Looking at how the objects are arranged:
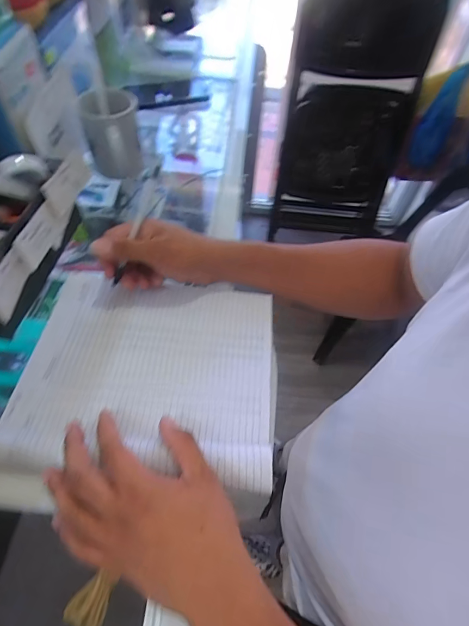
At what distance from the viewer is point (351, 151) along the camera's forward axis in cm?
149.9

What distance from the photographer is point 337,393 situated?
145.7 cm

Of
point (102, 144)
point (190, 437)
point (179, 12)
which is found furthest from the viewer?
point (179, 12)

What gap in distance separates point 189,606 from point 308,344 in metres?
1.38

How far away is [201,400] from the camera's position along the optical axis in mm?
349

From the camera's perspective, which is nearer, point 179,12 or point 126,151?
point 126,151

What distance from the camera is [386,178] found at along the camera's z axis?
150.7 cm

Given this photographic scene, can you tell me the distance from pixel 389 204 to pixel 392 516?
2140 millimetres

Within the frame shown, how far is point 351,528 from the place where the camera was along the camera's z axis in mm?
255

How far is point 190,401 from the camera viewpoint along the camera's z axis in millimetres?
348

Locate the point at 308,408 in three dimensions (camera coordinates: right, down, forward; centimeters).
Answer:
(30.1, 39.0, 143.7)

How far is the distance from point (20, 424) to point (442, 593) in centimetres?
33.5

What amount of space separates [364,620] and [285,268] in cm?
32.0

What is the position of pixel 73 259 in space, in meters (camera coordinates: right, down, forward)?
(-0.345, -0.115, 0.755)

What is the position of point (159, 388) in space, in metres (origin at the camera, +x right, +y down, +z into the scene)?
(-0.076, 0.076, 0.354)

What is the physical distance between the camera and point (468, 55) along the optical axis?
145.3 centimetres

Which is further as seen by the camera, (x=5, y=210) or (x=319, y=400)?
(x=319, y=400)

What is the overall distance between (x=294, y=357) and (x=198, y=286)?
122.1 centimetres

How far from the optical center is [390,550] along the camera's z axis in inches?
8.23

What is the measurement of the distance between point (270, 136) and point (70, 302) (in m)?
2.24

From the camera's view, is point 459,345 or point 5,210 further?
point 5,210

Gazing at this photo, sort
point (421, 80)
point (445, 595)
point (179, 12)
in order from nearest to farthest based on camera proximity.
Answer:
point (445, 595), point (179, 12), point (421, 80)

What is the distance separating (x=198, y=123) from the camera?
1.11 m
